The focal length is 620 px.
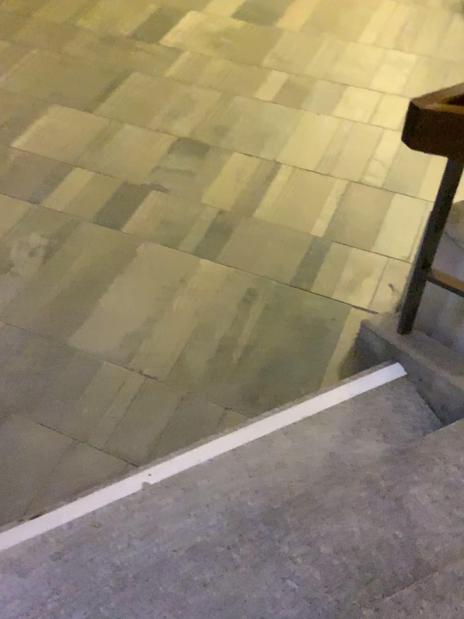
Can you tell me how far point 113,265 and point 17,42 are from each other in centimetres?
197

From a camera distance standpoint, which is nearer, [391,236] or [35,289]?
[35,289]

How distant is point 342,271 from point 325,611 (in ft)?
4.52

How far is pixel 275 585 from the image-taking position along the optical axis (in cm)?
144

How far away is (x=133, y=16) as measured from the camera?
3.80 meters

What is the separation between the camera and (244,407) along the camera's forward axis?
2083 millimetres

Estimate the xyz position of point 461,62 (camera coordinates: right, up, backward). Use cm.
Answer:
(128, 137, -341)

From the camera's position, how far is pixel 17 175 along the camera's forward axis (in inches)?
112

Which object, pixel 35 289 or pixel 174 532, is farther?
pixel 35 289

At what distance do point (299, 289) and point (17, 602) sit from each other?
143 centimetres

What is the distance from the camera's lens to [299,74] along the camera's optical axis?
132 inches

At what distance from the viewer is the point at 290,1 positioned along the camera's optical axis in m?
3.90

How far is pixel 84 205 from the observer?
107 inches

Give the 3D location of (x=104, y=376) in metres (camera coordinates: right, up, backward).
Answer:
(-0.45, -0.23, -2.16)

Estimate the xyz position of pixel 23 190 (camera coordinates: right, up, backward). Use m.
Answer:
(-0.95, 0.54, -2.78)

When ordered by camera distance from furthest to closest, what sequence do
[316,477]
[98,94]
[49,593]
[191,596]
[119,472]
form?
[98,94] → [119,472] → [316,477] → [49,593] → [191,596]

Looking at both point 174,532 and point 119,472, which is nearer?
point 174,532

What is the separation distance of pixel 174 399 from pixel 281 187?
1172mm

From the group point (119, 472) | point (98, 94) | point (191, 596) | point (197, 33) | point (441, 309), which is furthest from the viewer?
point (197, 33)

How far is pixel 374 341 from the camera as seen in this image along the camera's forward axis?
2.20 m

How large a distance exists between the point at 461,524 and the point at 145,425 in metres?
1.00

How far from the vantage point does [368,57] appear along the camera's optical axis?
3465mm

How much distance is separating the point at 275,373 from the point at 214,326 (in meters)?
0.30
